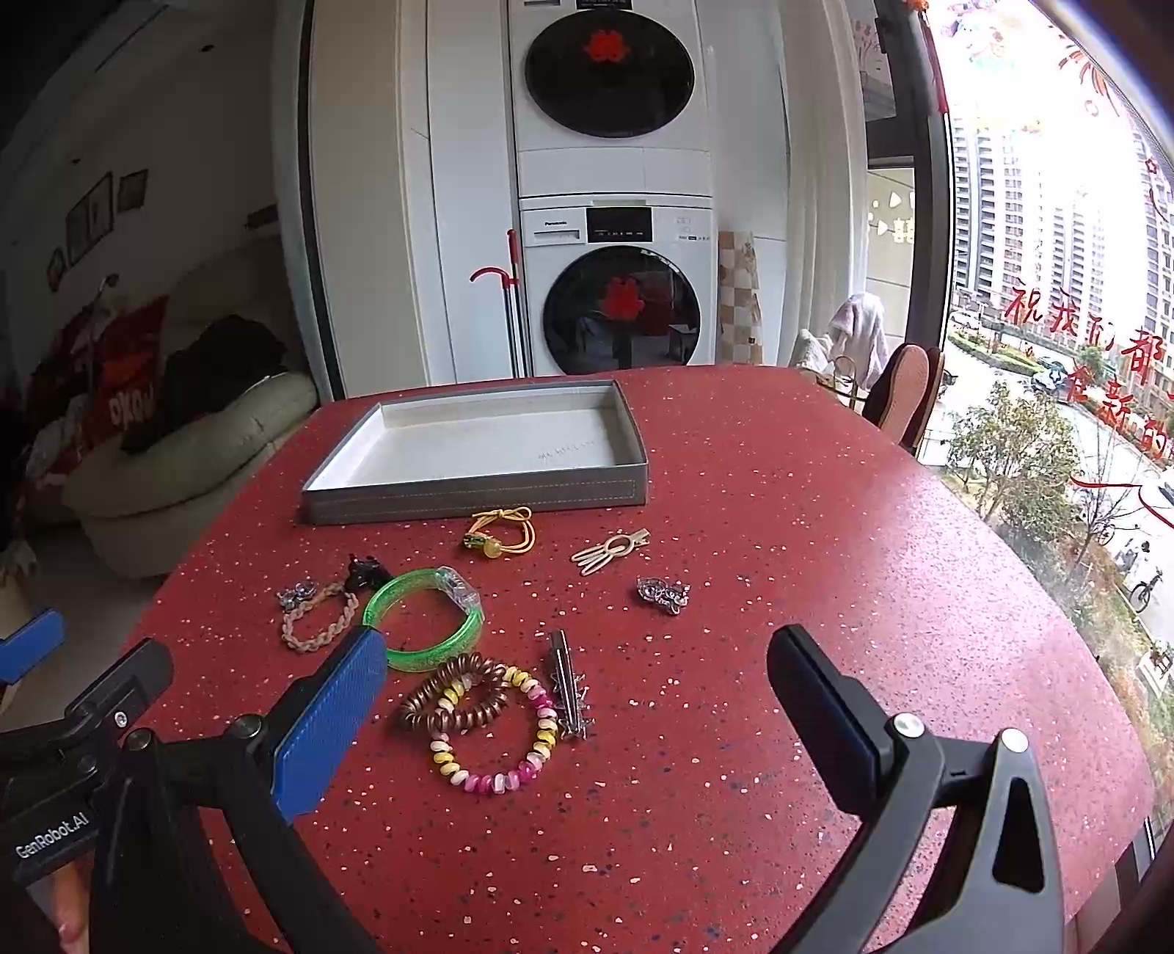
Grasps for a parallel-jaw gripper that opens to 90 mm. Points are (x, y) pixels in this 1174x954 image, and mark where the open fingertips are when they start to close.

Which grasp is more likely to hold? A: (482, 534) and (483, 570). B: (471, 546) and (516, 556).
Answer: A

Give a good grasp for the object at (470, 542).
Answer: [[481, 567], [503, 536]]

